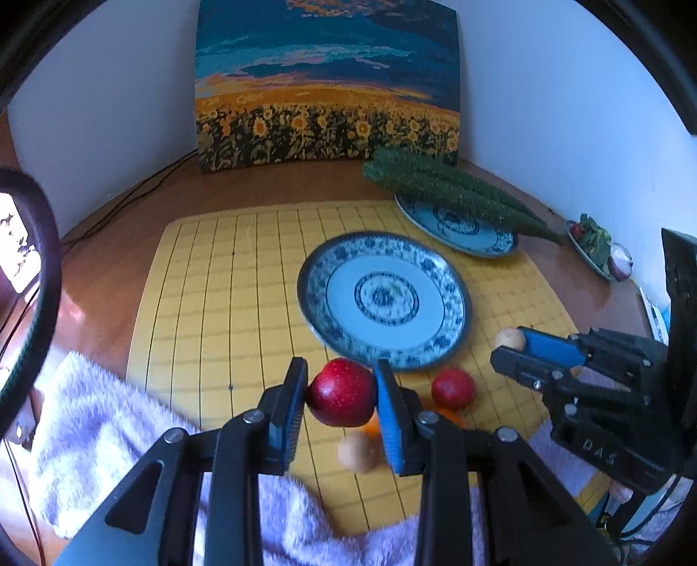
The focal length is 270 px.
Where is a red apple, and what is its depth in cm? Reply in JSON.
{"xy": [342, 395], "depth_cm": 9.8}
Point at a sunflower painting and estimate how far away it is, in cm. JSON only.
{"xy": [296, 79], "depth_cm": 31.5}
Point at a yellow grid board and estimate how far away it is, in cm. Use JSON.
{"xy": [221, 327], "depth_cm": 19.5}
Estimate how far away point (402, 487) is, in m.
0.133
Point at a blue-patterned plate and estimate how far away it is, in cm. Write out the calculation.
Location: (376, 295)
Edge pixels: (302, 265), (464, 335)
Size in pixels = √((464 − 302)² + (335 − 265)²) = 176 px
True size ≈ 14.5 cm
Distance from the camera = focal length × true size / size in pixels = 270 × 14.5 / 176 = 22.2 cm
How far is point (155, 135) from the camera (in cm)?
31.4
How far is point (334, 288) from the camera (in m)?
0.224
